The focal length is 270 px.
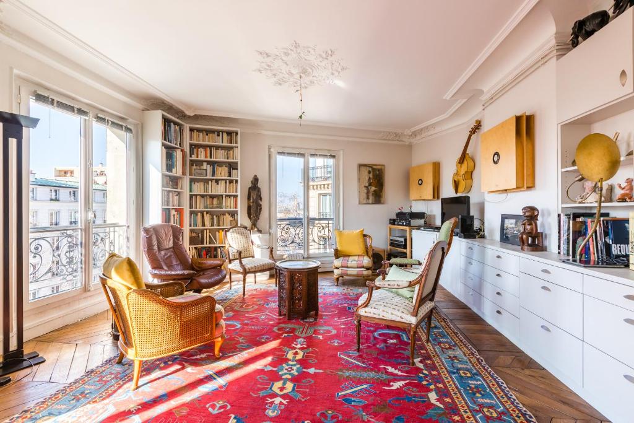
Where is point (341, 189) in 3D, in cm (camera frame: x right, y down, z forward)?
(53, -47, 593)

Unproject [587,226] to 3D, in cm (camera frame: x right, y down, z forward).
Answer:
(204, 12, 207)

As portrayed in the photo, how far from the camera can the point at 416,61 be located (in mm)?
3141

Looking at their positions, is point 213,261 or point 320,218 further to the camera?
point 320,218

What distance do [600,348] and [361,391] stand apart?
1546mm

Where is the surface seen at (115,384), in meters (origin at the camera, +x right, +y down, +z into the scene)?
(-1.50, 1.29, 2.05)

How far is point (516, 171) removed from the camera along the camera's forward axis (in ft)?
9.79

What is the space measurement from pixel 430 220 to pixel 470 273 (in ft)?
7.58

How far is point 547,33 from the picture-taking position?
260 cm

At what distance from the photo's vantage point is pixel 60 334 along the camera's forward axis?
2.90 m

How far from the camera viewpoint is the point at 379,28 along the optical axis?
257 cm

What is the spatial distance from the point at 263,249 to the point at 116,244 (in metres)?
2.20

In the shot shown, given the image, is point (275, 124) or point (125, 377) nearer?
point (125, 377)

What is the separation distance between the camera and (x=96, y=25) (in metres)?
2.55

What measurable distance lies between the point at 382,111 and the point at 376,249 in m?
2.68

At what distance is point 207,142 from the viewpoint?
16.3 ft

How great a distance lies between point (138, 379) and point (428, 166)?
545cm

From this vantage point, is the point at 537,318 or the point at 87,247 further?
the point at 87,247

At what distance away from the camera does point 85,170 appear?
3.38 meters

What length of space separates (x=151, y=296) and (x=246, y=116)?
3.80 metres

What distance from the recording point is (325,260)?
5.92 metres

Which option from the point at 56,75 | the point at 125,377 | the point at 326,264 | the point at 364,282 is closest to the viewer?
the point at 125,377

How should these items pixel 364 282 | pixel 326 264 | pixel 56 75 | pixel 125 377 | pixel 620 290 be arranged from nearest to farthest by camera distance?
pixel 620 290, pixel 125 377, pixel 56 75, pixel 364 282, pixel 326 264
